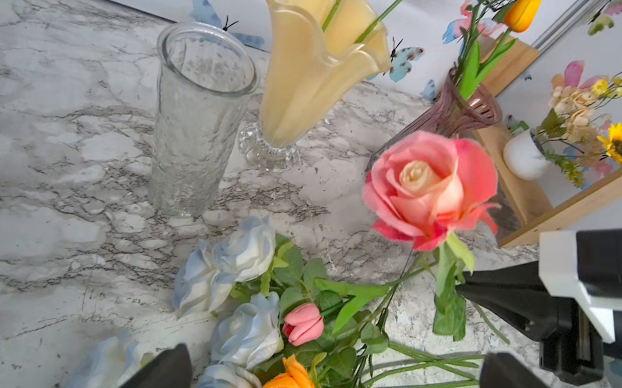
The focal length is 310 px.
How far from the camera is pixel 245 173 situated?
0.454 m

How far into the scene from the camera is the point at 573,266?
158 mm

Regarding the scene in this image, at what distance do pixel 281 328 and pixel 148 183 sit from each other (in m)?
0.209

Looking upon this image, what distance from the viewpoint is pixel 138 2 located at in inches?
20.65

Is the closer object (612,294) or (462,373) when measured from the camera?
(612,294)

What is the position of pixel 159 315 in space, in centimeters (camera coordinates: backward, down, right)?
(-33.1, 11.4, -15.0)

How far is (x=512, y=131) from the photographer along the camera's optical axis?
2.553 ft

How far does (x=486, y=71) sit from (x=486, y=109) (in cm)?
4.9

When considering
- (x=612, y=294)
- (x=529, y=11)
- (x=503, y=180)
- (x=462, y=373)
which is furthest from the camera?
(x=503, y=180)

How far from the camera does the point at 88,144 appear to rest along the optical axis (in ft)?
1.263

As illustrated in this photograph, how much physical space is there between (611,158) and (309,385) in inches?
24.24

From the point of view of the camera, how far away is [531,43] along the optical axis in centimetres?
73.1

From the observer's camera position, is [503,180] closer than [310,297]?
No

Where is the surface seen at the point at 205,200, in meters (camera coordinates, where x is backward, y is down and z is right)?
(-0.374, 0.007, -0.119)

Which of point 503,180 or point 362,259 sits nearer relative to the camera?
point 362,259

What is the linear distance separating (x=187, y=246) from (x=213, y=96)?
194 mm

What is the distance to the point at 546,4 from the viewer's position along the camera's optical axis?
0.656 m

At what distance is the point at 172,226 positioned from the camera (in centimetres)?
37.9

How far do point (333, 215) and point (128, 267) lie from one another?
10.58 inches

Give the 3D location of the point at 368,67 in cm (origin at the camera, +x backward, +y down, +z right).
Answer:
(-30.6, -11.7, 5.7)

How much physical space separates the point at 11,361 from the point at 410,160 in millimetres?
345

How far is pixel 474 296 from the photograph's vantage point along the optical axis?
25.1cm

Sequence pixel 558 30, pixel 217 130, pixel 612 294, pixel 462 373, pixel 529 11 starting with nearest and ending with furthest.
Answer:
pixel 612 294, pixel 217 130, pixel 529 11, pixel 462 373, pixel 558 30
